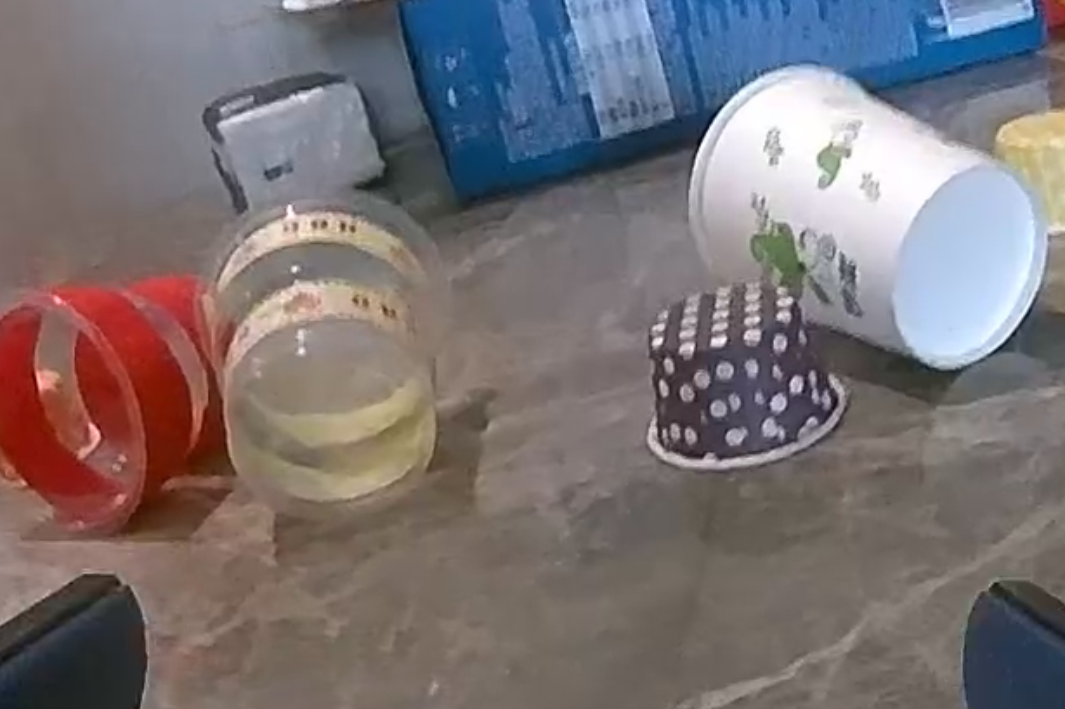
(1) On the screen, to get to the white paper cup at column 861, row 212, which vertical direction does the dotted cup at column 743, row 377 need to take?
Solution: up
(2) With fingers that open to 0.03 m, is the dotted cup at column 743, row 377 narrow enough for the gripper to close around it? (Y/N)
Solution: N
